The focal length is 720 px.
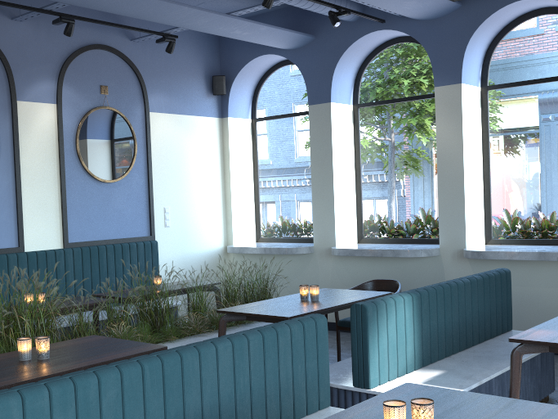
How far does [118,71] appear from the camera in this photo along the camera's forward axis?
823cm

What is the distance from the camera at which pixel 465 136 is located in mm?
7605

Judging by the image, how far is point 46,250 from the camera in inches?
289

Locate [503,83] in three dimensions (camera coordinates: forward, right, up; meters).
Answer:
(7.78, 2.34, 1.31)

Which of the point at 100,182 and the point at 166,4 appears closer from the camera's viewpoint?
the point at 166,4

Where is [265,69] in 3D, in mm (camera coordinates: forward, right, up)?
(9668, -179, 1847)

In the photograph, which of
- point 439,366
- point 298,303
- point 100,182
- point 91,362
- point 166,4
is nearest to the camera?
point 91,362

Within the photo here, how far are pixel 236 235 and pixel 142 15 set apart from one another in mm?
3567

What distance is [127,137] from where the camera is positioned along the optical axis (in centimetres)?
830

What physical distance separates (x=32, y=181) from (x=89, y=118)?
3.34 feet

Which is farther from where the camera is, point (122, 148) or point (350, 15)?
point (122, 148)

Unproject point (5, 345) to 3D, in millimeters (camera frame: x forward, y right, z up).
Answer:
(4824, -1872, -931)

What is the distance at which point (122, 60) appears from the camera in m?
8.28

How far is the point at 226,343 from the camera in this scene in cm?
329

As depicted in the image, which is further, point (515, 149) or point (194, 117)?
point (194, 117)

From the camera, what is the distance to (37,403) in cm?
249

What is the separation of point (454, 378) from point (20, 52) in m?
5.30

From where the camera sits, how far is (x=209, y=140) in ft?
30.8

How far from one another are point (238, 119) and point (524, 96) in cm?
366

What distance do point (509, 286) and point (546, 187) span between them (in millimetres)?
2041

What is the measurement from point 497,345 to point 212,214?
15.8 ft

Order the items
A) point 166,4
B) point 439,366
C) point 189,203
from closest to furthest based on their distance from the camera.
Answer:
point 439,366 < point 166,4 < point 189,203

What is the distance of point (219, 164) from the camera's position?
375 inches
